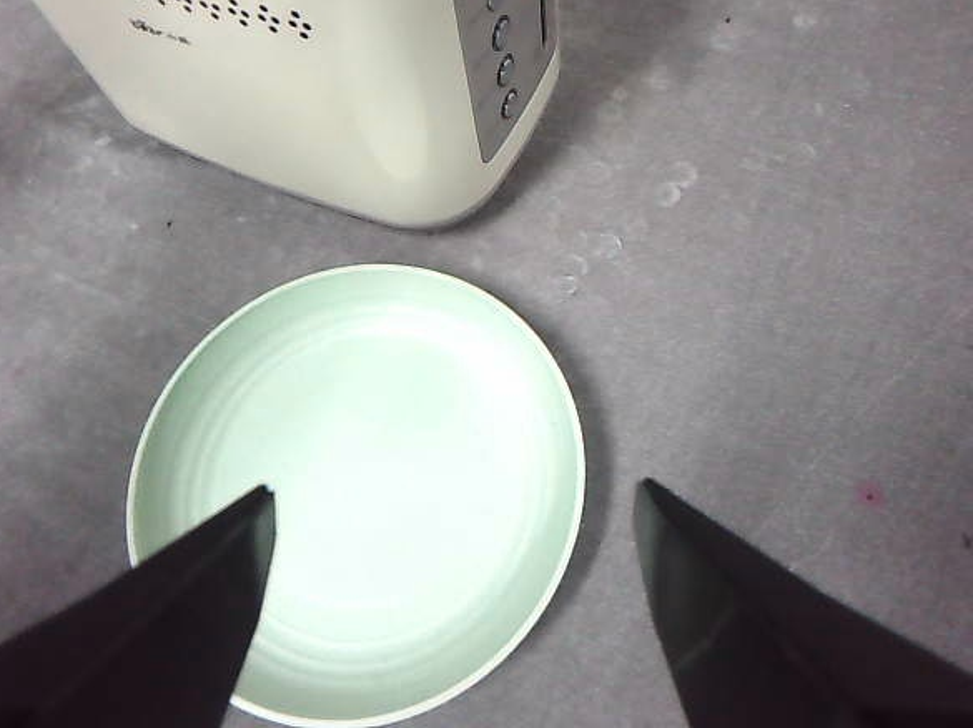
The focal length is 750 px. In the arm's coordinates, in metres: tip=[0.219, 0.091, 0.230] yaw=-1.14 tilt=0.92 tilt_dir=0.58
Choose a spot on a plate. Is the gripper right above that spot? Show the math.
Plate: at (356, 489)
Going straight down, the gripper lands at: (552, 665)
Offset right in the picture ≈ -0.084 m
Offset up in the picture ≈ 0.073 m
Picture right, in the arm's axes = (cos(yaw), sin(yaw)) = (cos(-1.14), sin(-1.14)) = (0.418, -0.909)
Picture up, in the arm's axes = (-sin(yaw), cos(yaw)) = (0.909, 0.418)
Move = offset right × picture right + offset up × picture up = -0.084 × (0.418, -0.909) + 0.073 × (0.909, 0.418) = (0.031, 0.107) m
New position = tip + move = (0.219, 0.091) + (0.031, 0.107) = (0.250, 0.198) m
Length of the move = √(0.031² + 0.107²) = 0.111 m
Lined up (within 0.02 m)? 0.111 ≥ 0.02, so no
